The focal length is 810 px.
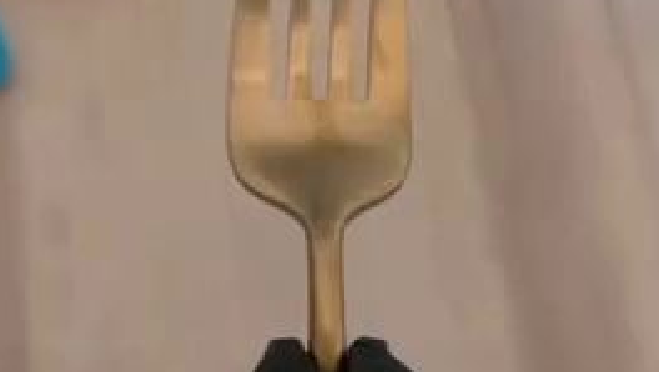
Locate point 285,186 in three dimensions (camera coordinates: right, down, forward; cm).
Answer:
(-0.6, 0.0, 11.3)

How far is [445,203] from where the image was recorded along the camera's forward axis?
197 mm

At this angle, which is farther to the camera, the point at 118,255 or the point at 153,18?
the point at 153,18

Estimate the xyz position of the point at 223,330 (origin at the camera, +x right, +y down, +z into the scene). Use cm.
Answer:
(-2.3, 3.1, 17.1)

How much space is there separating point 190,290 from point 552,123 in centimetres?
10.4

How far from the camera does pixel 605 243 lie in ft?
0.68

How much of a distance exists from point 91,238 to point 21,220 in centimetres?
1.5

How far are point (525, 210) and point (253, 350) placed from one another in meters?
0.08

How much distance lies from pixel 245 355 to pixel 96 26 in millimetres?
82

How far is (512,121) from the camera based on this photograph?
0.691ft

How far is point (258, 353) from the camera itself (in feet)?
0.56

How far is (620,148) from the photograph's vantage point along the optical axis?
0.22 m

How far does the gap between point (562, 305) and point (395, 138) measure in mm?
101

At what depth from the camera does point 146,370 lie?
16.3 cm

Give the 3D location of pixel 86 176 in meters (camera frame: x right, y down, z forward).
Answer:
(-0.053, -0.002, 0.172)

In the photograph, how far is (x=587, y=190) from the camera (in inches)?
8.31

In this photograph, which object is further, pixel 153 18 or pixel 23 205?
pixel 153 18

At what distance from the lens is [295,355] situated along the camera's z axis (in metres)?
0.10

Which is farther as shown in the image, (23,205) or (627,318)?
(627,318)

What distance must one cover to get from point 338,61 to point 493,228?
3.63 inches

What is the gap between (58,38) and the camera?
0.18m
